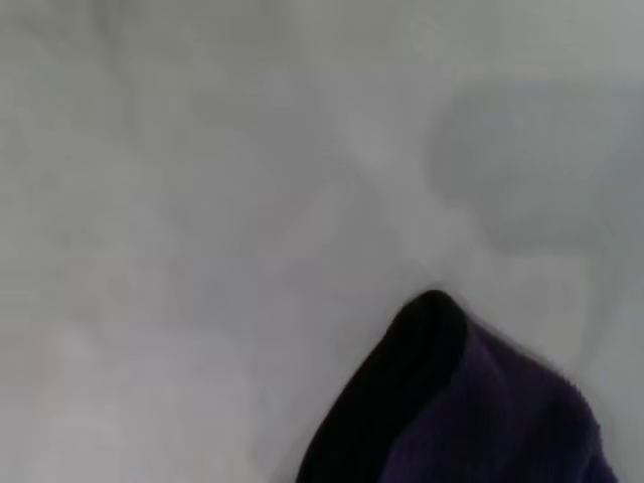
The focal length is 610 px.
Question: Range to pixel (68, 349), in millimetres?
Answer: I'd say 183 mm.

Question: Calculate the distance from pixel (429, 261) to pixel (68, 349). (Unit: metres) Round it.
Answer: Roughly 0.11 m in a straight line.

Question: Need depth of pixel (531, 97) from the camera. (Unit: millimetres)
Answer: It's about 201 mm away.

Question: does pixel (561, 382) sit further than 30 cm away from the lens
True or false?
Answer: False.

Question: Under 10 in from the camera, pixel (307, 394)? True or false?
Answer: True.

